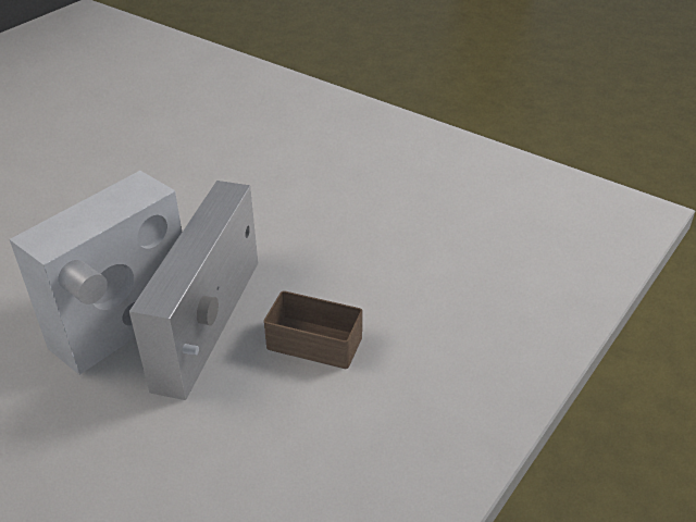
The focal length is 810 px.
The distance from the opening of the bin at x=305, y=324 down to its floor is 3.5 cm.
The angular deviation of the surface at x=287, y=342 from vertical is 0°.
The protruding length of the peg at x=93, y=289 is 3.0 cm.
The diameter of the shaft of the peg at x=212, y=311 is 2.6 cm.
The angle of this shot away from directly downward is 50°.
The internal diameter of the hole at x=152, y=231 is 3.4 cm.
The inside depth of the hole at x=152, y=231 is 0.6 cm.
